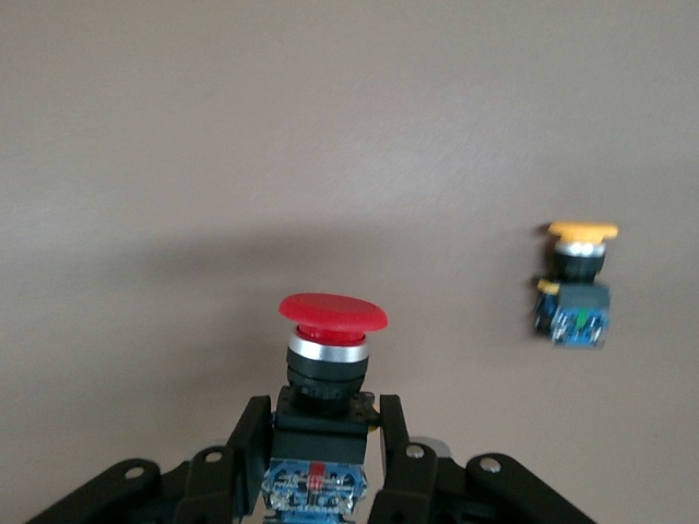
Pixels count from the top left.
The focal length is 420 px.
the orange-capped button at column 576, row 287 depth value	26.2 cm
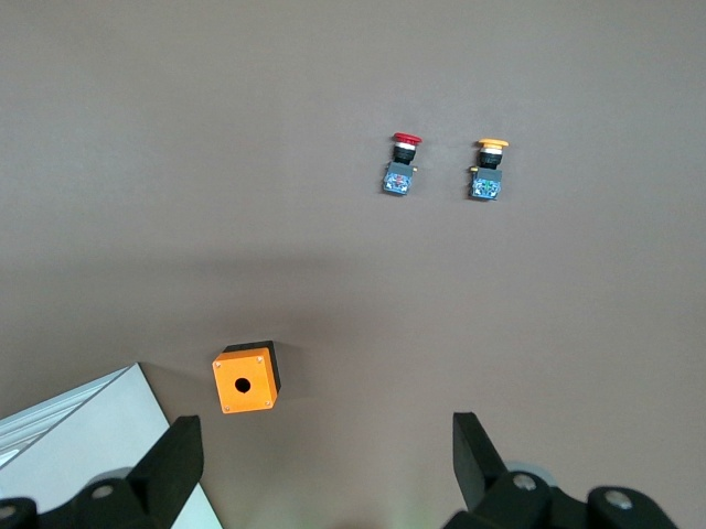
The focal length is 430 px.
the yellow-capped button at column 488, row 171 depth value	55.8 cm
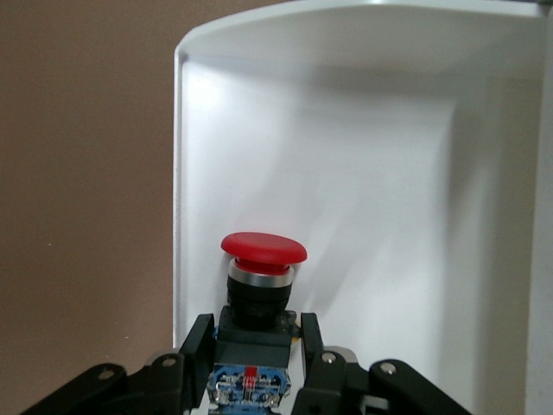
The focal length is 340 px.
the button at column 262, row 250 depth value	13.4 cm
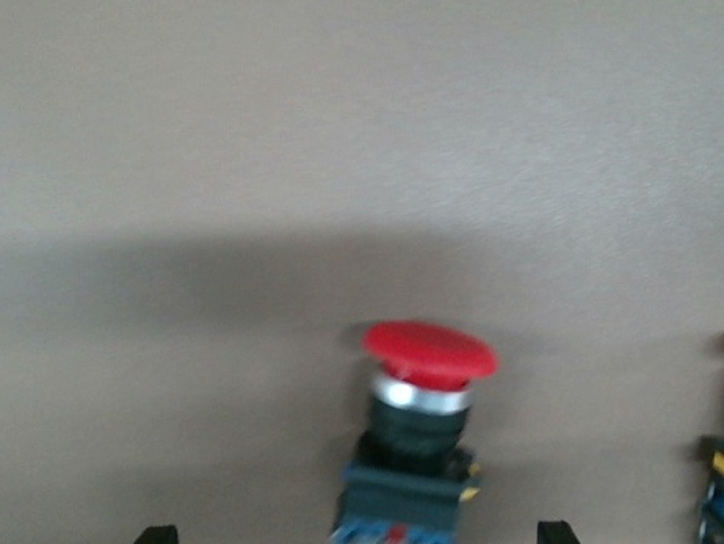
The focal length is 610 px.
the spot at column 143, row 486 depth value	20.0 cm
